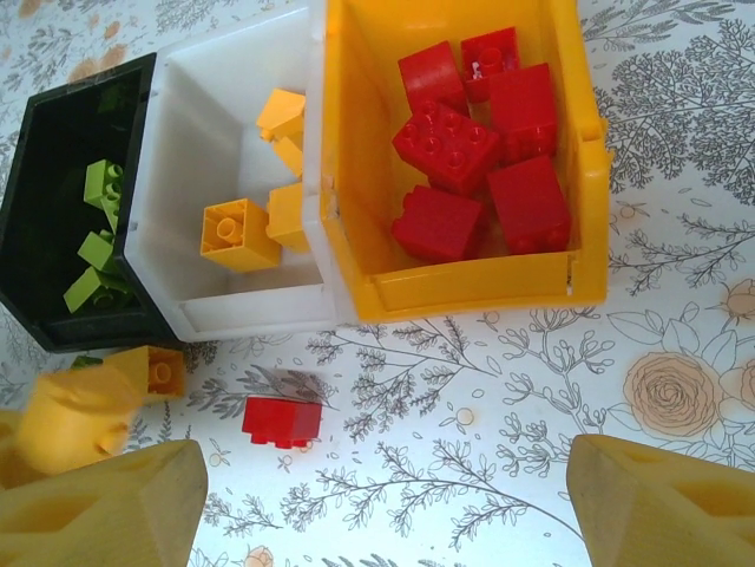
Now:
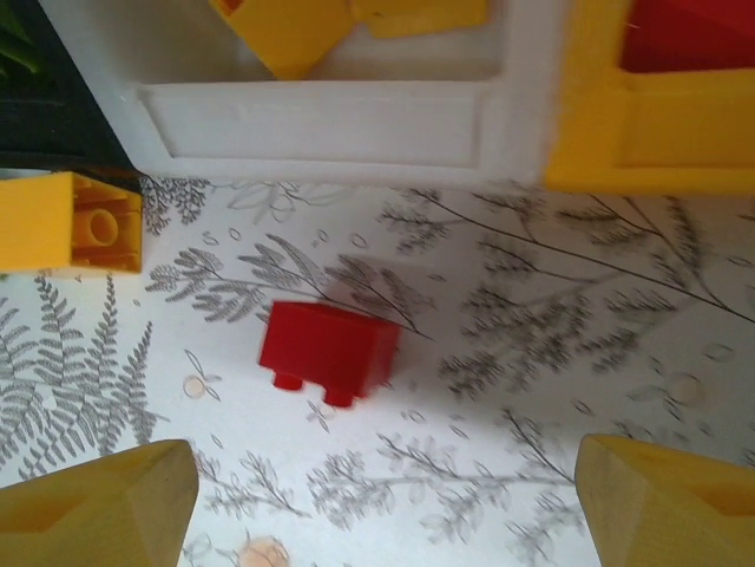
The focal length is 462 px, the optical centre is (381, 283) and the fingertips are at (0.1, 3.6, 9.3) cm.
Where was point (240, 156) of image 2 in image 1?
[229, 328]
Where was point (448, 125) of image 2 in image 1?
[315, 303]
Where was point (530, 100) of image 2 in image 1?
[338, 291]
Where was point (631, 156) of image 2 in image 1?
[389, 306]
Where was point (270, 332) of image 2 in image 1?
[247, 412]
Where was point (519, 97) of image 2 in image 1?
[335, 289]
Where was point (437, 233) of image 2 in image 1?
[335, 351]
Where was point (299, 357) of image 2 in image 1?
[264, 425]
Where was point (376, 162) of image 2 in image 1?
[292, 322]
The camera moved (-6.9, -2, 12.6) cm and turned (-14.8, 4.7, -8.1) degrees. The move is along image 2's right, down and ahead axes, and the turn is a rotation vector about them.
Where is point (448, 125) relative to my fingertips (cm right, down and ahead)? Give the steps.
Match in image 1: (315, 303)
Lens distortion: small
With the camera's turn undone = (315, 303) rotated by (14.8, -4.7, 8.1) degrees = (280, 169)
Parallax in x = 280 − 448 = -168 px
Pixels from centre = 280 − 381 = -101 px
Depth = (focal length × move right − pixels from centre × move ahead) / parallax = (462 × (-6.9) − (-101) × 12.6) / (-168) = (-3187.8 − (-1272.6)) / (-168) = -1915.2 / (-168) = 11.4 cm
Right of the camera = (x − centre x) × depth / focal length = (448 − 381) × 11.4 / 462 = 1.7 cm
Down from the camera = (y − centre y) × depth / focal length = (125 − 283) × 11.4 / 462 = -3.9 cm
Offset = (right, down, depth) − fingertips = (1.7, -3.9, 11.4) − (0.1, 3.6, 9.3) = (1.6, -7.5, 2.1) cm
Would closing now pinch that exact spot? no
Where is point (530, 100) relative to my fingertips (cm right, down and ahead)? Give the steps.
Match in image 1: (338, 291)
Lens distortion: small
With the camera's turn undone = (338, 291) rotated by (14.8, -4.7, 8.1) degrees = (305, 160)
Parallax in x = 305 − 530 = -225 px
Pixels from centre = 305 − 381 = -76 px
Depth = (focal length × move right − pixels from centre × move ahead) / parallax = (462 × (-6.9) − (-76) × 12.6) / (-225) = (-3187.8 − (-957.6)) / (-225) = -2230.2 / (-225) = 9.9 cm
Right of the camera = (x − centre x) × depth / focal length = (530 − 381) × 9.9 / 462 = 3.2 cm
Down from the camera = (y − centre y) × depth / focal length = (100 − 283) × 9.9 / 462 = -3.9 cm
Offset = (right, down, depth) − fingertips = (3.2, -3.9, 9.9) − (0.1, 3.6, 9.3) = (3.1, -7.5, 0.6) cm
Would closing now pinch that exact spot? no
